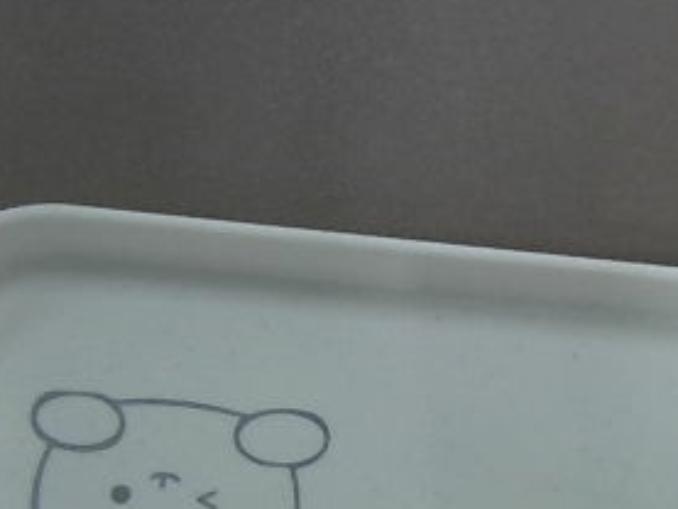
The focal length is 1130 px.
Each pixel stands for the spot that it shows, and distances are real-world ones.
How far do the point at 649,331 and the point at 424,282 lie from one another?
0.166 ft

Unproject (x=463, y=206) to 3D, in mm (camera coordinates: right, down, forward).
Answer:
(28, -10, 251)

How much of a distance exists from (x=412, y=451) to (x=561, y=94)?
8.8 cm

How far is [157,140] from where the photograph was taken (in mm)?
250

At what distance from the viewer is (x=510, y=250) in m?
0.25

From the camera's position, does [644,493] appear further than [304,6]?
No

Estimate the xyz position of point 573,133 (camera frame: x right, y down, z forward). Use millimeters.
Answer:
(53, -27, 256)

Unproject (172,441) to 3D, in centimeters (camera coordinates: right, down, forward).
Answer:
(-3.4, 3.9, 23.2)

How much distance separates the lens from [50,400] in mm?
232

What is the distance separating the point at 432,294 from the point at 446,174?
29mm

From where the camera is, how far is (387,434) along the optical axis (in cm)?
23.5

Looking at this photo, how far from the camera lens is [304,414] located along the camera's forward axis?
0.770 feet

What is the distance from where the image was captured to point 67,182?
24.7 centimetres

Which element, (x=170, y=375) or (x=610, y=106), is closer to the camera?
(x=170, y=375)

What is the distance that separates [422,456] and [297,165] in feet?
0.23

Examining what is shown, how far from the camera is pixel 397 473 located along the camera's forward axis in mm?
233

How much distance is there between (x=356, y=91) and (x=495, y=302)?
56mm

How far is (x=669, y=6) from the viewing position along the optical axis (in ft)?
0.87

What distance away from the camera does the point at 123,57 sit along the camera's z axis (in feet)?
0.83

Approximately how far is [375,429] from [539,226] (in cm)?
5.9
